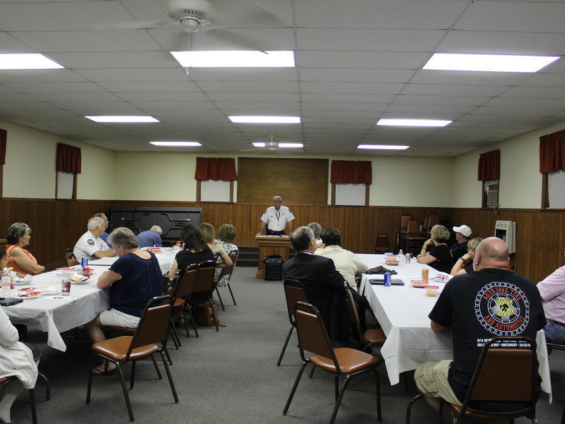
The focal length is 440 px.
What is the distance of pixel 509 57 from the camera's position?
4343 mm

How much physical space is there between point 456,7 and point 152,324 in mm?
3215

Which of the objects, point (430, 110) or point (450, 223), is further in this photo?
point (450, 223)

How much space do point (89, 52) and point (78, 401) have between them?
330cm

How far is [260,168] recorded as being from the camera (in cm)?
1264

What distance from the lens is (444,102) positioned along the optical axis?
615 cm

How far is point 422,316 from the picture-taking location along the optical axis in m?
3.06

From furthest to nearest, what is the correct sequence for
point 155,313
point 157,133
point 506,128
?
1. point 157,133
2. point 506,128
3. point 155,313

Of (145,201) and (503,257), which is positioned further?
(145,201)

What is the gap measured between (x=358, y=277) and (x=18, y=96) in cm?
541

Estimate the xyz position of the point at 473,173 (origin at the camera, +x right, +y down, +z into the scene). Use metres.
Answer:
(4.77, -0.97, 11.09)

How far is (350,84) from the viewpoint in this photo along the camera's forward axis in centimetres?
545

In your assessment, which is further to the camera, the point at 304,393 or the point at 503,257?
the point at 304,393

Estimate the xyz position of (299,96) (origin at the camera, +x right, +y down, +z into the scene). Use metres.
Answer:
(0.23, -1.59, 6.13)

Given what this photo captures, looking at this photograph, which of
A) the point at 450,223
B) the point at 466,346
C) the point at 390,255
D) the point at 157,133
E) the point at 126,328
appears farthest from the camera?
the point at 450,223

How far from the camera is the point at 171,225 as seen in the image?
12.2 metres

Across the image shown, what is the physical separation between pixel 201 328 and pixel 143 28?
342cm

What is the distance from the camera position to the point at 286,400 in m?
3.45

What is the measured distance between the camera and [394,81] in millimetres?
5251

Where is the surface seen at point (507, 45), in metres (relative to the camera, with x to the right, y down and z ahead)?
(2.03, -1.51, 4.03)

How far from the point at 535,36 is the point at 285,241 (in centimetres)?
614

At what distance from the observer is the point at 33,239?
8.97m

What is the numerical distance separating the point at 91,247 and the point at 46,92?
7.54 feet
